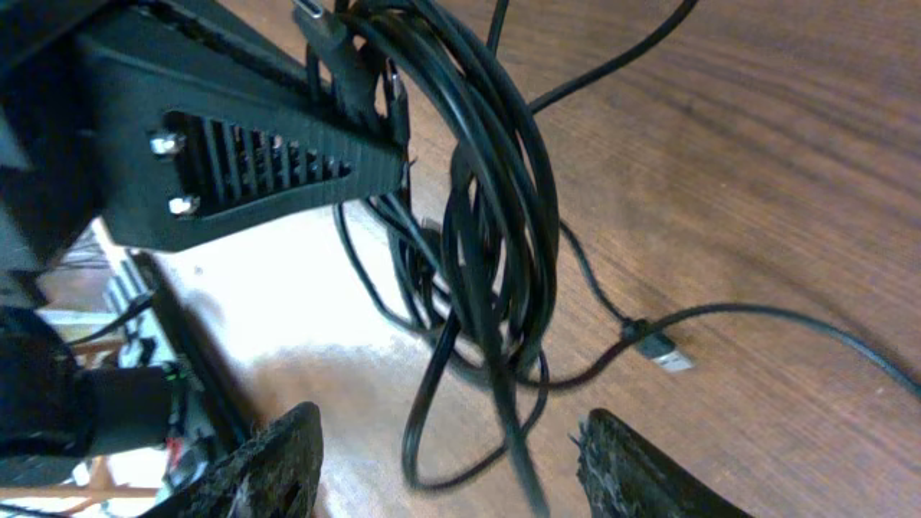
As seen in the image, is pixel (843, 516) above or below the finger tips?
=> below
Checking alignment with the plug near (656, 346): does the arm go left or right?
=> right
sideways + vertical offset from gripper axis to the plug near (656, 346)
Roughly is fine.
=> 9cm to the right; 5cm down
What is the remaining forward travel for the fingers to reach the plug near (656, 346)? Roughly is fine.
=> approximately 10cm
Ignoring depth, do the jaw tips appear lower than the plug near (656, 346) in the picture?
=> yes
